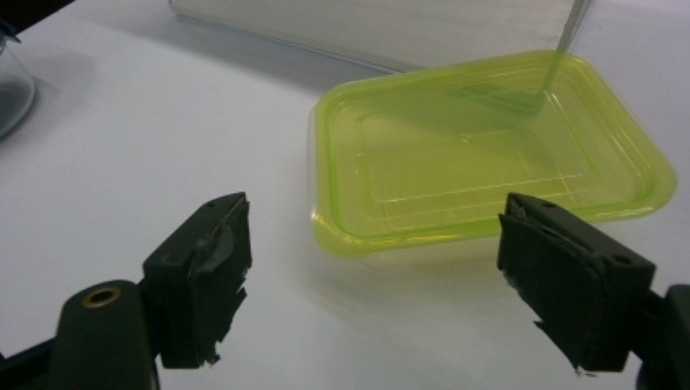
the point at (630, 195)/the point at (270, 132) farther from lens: the point at (270, 132)
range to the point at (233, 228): 86mm
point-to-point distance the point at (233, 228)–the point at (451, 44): 250mm
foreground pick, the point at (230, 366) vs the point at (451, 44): the point at (230, 366)
